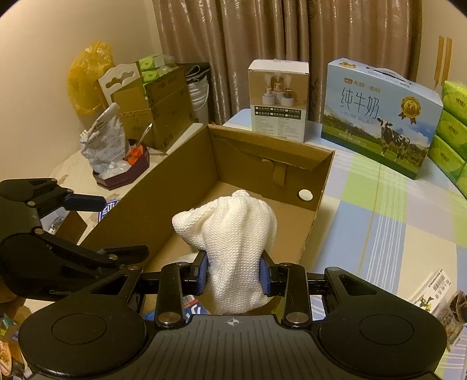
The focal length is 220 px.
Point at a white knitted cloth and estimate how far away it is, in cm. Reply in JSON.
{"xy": [234, 229], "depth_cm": 12.3}
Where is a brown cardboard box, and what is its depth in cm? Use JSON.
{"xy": [167, 108], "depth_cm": 109.0}
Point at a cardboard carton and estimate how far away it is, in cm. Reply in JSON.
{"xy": [381, 115], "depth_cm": 36.6}
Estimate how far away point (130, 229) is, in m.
0.273
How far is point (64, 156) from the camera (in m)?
1.200
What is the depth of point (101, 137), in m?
0.901
